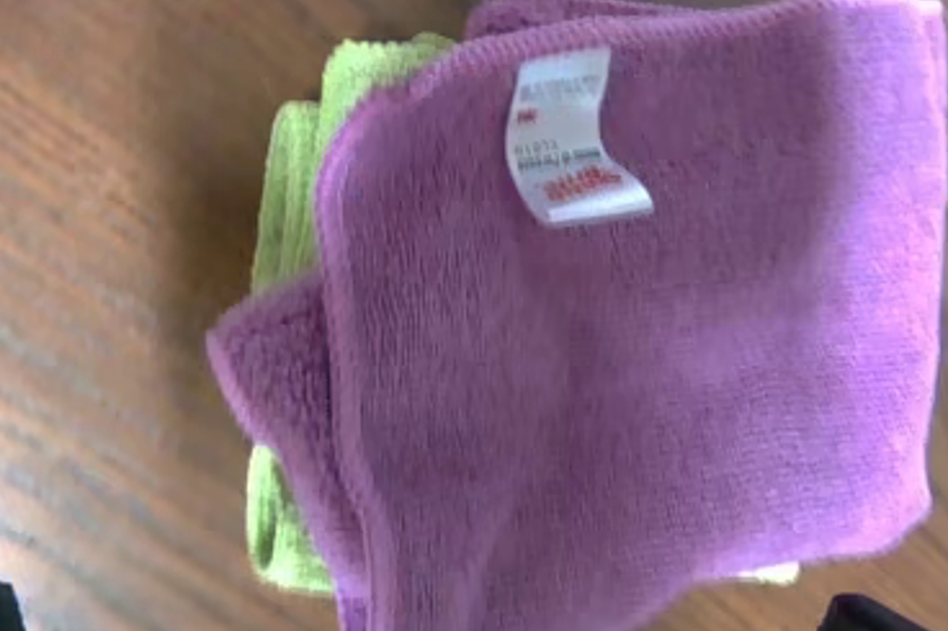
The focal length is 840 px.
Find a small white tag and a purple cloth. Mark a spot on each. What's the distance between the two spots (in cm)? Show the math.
Small white tag: at (578, 189), depth ≈ 15.4 cm
Purple cloth: at (591, 415), depth ≈ 15.9 cm
Offset in the image plane ≈ 4.2 cm
Depth offset = 15.9 − 15.4 = 0.5 cm
Straight-line distance = √(offset in the image plane² + depth offset²) = √(4.2² + 0.5²) = 4.2 cm
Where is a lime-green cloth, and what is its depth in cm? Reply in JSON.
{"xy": [287, 557], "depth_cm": 16.6}
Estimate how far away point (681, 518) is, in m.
0.168
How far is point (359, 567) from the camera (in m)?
0.148
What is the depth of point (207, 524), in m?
0.200
